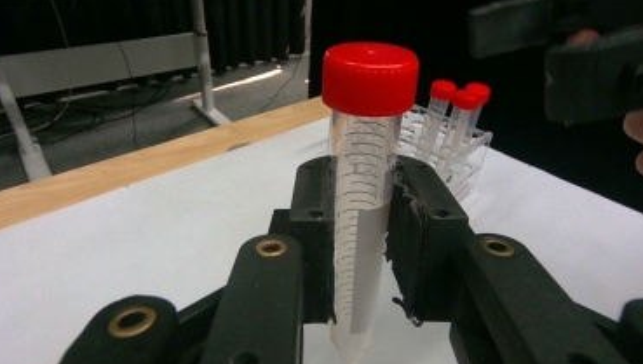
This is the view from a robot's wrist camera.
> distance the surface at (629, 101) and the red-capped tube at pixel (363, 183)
3.6 inches.
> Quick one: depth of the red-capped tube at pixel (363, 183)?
3.3 inches.
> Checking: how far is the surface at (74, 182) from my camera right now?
16.7 inches.
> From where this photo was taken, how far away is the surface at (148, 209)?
14.3 inches.
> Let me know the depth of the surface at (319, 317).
3.2 inches.
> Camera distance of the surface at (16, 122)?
54.1 inches.
